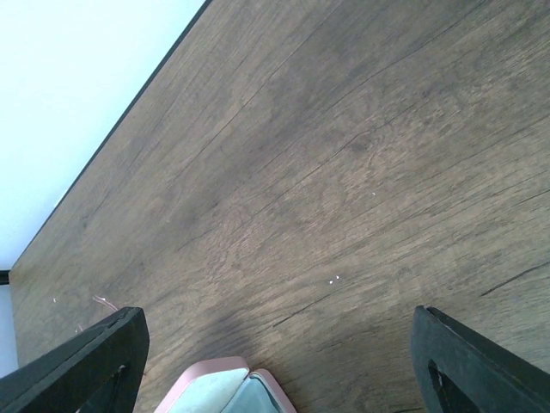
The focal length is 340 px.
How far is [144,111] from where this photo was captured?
1.687 ft

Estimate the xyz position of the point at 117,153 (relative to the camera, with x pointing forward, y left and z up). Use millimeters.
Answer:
(553, 259, 88)

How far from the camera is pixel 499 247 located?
0.235 meters

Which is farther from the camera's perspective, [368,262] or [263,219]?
[263,219]

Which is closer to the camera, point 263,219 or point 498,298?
point 498,298

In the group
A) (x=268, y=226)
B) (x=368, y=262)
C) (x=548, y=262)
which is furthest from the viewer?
(x=268, y=226)

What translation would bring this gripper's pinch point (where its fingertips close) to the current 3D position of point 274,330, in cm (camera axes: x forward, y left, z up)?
(24.6, 0.0, -9.2)

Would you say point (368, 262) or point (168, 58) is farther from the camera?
point (168, 58)

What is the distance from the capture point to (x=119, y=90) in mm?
529

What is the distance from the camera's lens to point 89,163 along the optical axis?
626 millimetres

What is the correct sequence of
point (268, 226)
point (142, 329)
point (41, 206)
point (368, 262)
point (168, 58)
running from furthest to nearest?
point (41, 206)
point (168, 58)
point (268, 226)
point (368, 262)
point (142, 329)

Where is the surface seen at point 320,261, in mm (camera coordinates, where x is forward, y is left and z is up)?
(318, -45, -52)

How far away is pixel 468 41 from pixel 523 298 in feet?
0.635

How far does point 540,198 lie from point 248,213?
10.14 inches

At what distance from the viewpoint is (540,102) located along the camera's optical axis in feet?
0.748

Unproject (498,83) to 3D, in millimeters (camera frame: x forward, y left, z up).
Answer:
(244, -165, 91)

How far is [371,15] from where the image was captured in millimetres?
306

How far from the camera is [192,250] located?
425mm

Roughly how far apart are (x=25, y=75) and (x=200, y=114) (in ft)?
0.801

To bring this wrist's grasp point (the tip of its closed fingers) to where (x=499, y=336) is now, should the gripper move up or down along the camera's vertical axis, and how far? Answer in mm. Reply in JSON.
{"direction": "down", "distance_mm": 56}

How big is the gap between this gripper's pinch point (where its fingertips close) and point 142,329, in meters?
0.040

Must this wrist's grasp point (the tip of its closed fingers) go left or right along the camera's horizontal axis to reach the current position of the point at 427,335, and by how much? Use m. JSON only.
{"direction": "right", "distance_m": 0.041}

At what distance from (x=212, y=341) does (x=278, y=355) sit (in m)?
0.093

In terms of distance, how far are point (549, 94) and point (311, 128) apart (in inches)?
7.30

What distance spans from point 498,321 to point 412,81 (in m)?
0.196

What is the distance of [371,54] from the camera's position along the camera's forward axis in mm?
303

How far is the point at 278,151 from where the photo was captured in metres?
0.357
